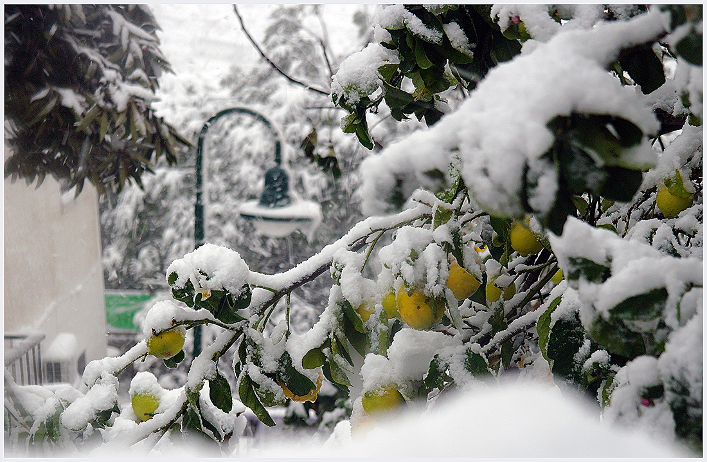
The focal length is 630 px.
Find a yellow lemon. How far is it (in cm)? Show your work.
Pixel: (305, 397)
Endpoints: (285, 395), (321, 387)
Apparent size = √((321 − 285)² + (395 − 387)²) = 37 px
Physical size ≈ 6.0 cm
Depth = focal length × physical size / apparent size = 630 × 6.0 / 37 = 102.2 cm
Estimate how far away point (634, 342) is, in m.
0.62
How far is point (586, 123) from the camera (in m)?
0.54
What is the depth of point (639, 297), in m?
0.60
